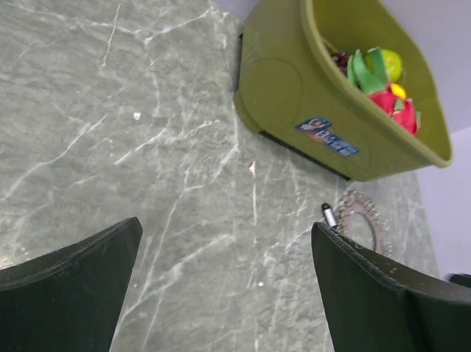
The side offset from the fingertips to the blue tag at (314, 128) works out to 4 inches right.
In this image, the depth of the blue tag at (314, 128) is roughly 17 inches.
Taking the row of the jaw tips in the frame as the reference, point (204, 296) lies below it.
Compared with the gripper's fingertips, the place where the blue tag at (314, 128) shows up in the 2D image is higher.
